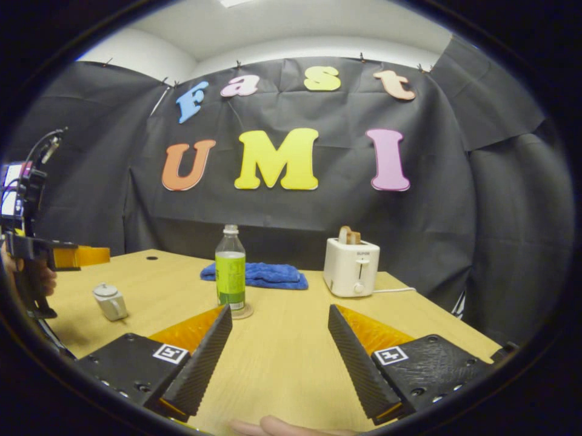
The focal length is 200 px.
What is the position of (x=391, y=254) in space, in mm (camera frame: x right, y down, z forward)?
(388, 154, 659)

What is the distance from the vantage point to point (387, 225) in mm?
663

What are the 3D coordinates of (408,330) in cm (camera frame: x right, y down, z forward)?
(23.4, 24.8, 26.4)

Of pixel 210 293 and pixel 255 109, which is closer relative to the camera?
pixel 210 293

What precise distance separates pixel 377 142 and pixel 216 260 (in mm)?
746

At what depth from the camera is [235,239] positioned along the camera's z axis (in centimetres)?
35.9

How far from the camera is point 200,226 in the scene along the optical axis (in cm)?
79.2

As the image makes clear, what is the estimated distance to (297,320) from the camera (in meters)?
0.348

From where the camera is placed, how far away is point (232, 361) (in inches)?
7.65

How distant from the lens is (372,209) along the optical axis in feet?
2.202

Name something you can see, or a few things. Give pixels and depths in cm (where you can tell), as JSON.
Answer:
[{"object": "blue towel", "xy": [255, 274], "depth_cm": 57.0}, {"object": "teapot", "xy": [108, 301]}, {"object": "green-labelled water bottle", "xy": [230, 269]}, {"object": "white toaster", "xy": [350, 266], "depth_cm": 45.6}, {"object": "round coaster", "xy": [242, 312], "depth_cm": 35.0}]

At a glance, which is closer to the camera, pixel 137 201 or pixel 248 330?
pixel 248 330

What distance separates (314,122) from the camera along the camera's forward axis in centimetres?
76.8

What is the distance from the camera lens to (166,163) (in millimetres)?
891

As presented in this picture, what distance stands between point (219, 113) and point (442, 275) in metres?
1.398

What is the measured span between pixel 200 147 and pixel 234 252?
0.795 meters

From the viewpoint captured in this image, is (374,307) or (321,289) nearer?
(374,307)

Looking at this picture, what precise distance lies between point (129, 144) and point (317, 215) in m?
1.301
